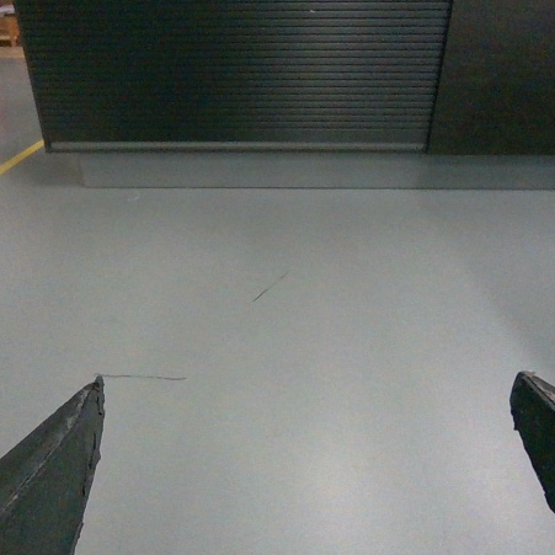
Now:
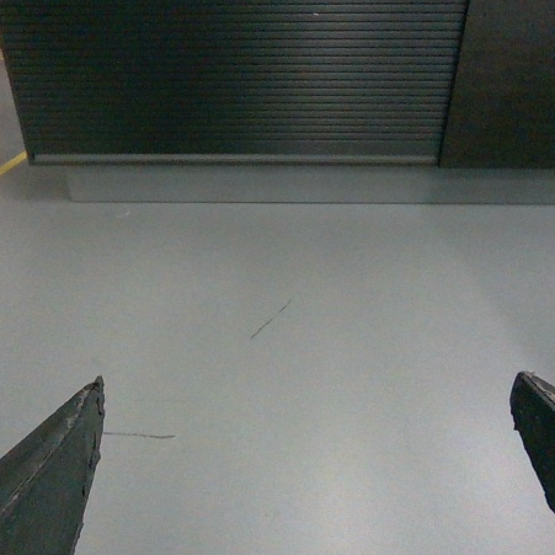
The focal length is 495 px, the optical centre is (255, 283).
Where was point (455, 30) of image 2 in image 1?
[440, 26]
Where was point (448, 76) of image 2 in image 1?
[434, 69]
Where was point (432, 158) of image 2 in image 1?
[421, 145]
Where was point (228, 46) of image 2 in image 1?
[231, 40]
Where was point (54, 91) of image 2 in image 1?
[70, 83]
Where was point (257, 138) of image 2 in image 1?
[259, 127]
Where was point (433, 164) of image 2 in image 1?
[422, 151]
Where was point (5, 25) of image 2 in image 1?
[26, 20]
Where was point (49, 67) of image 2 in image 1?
[66, 60]
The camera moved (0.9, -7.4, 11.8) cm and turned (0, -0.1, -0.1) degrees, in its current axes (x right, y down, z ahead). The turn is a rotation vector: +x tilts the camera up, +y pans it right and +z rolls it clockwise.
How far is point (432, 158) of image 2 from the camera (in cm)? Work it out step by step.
In image 1: (421, 145)
Lens distortion: small
Corrected for the turn = (421, 145) rotated by (0, 0.1, 0.1) degrees = (422, 145)
Shift in y = 145 - 158 = -13 px
Pixels from centre = 145 - 283 = -138 px
Depth = (focal length · move down - pixels from centre · move ahead) / shift = (495 · (-7.4) - (-138) · 11.8) / (-13) = (-3663 - (-1628.4)) / (-13) = -2034.6 / (-13) = 156.5 cm
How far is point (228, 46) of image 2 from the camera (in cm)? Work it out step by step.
In image 1: (231, 40)
Lens distortion: small
Corrected for the turn = (231, 40) rotated by (0, 0.1, 0.1) degrees = (232, 40)
Shift in y = 40 - 46 = -6 px, too small to triangulate
Estimated depth ≈ 142.9 cm
